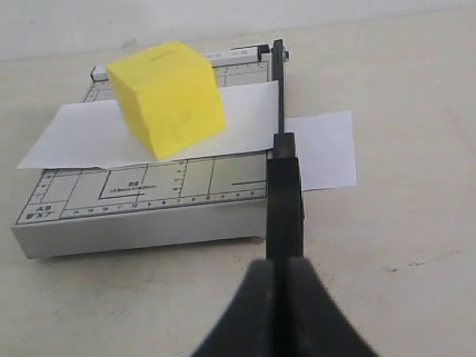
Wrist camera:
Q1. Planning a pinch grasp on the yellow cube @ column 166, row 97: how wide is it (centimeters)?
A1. 7.7 centimeters

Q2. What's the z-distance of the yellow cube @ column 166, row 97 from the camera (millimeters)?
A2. 390 millimeters

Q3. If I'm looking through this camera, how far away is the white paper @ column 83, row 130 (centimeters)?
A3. 46.0 centimeters

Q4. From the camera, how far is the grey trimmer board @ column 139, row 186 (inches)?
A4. 15.3 inches

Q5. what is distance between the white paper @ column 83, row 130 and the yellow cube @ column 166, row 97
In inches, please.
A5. 4.4 inches

